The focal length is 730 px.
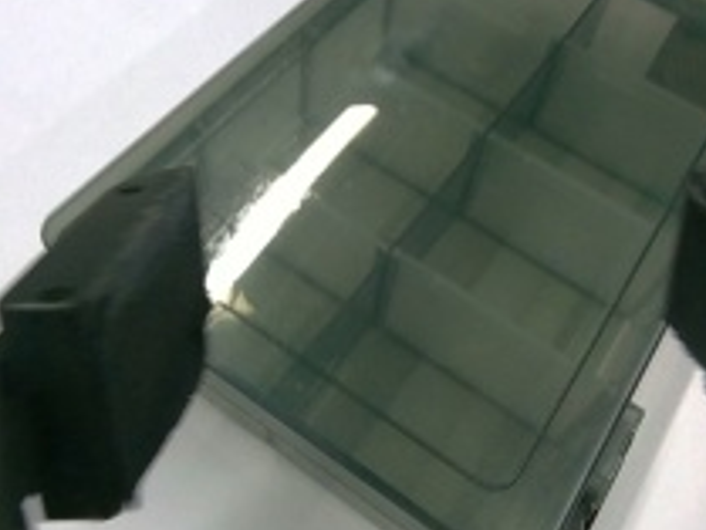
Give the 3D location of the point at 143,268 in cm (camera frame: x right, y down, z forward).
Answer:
(-2.4, 0.0, 8.6)

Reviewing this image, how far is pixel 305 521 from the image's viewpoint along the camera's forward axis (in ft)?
0.610

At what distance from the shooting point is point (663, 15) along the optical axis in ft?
0.770

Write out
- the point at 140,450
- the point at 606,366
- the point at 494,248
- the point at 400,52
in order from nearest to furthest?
the point at 140,450 → the point at 606,366 → the point at 494,248 → the point at 400,52

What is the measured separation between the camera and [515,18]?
235 mm

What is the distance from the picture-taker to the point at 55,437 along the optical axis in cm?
8.0

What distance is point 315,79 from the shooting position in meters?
0.235

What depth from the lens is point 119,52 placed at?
0.853 feet

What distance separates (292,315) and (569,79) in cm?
11.5

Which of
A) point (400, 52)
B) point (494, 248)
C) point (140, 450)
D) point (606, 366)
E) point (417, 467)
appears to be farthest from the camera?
point (400, 52)

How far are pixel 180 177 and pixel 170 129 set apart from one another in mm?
91

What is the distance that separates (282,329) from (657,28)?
15.4cm

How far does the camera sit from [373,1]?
0.240 m

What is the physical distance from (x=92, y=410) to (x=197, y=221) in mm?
33

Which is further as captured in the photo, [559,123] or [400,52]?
[400,52]

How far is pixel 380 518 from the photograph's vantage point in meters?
0.182

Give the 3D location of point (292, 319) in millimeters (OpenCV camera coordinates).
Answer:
(-17, 15, 210)

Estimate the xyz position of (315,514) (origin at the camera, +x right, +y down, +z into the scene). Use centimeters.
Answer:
(-0.9, 6.3, 18.7)

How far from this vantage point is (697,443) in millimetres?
202

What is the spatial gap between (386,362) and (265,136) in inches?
3.15

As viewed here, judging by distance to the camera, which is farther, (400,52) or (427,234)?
(400,52)

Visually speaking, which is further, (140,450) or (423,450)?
(423,450)
